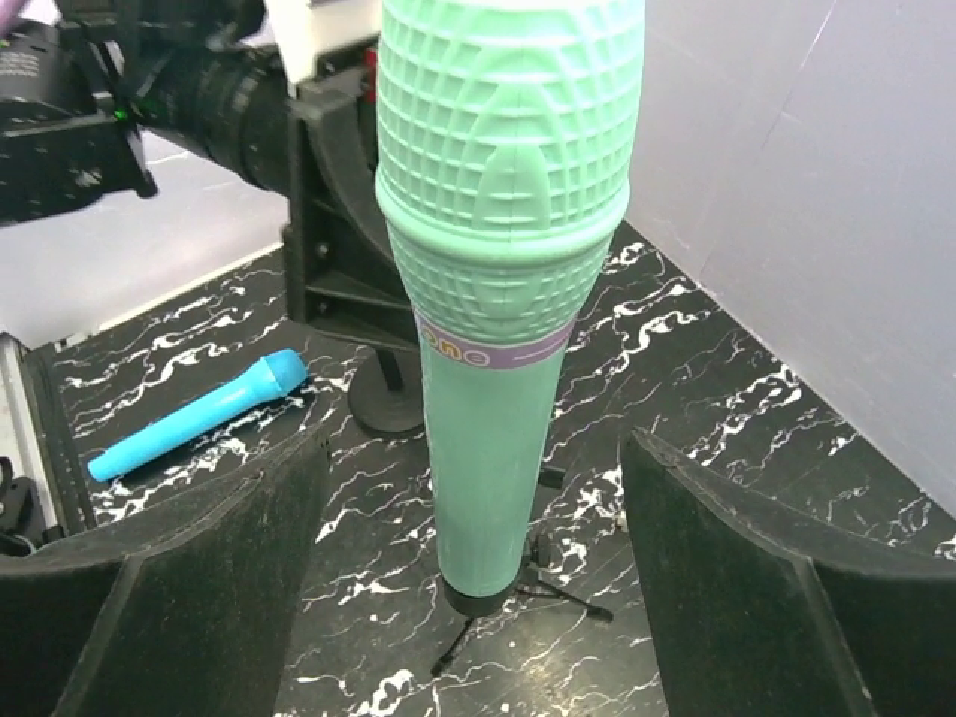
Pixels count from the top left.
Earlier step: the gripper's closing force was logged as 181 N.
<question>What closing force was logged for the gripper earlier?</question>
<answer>181 N</answer>
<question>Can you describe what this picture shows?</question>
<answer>A mint-green plastic microphone stands between two dark gripper fingers, with a blue microphone lying on a black marble-patterned surface and black robot equipment behind.</answer>
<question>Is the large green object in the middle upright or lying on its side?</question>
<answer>It is upright, with its wide ribbed end at the top.</answer>
<question>Side offset from my fingertips to the ribbed mint-green plastic microphone at (493,226)? In centimeters, please. Answer in JSON. Positive means right.</question>
<answer>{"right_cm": 0.4}</answer>
<question>Fingertips: closer than 7.5 cm to the green microphone at (499,298)? Answer in JSON.</question>
<answer>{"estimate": true}</answer>
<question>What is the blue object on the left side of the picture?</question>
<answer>It is a blue toy-like microphone.</answer>
